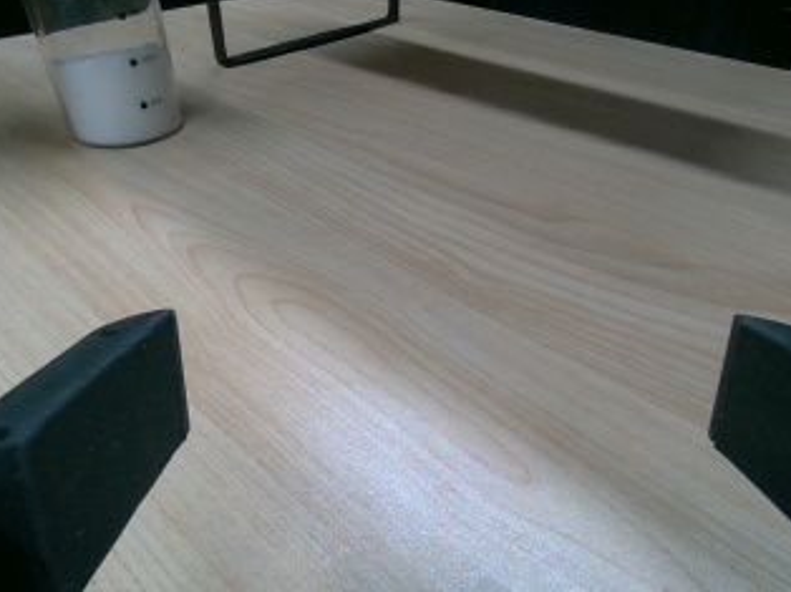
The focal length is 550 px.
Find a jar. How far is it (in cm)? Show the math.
Position in the image: (109, 64)
Edge pixels: (50, 72), (168, 48)
Apparent span = √((168 − 50)² + (72 − 48)²) = 120 px
Actual span ≈ 3.3 cm
Depth = focal length × actual span / apparent span = 550 × 3.3 / 120 = 15.1 cm
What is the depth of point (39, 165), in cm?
15.2
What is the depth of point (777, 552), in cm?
7.4
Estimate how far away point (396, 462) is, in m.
0.082
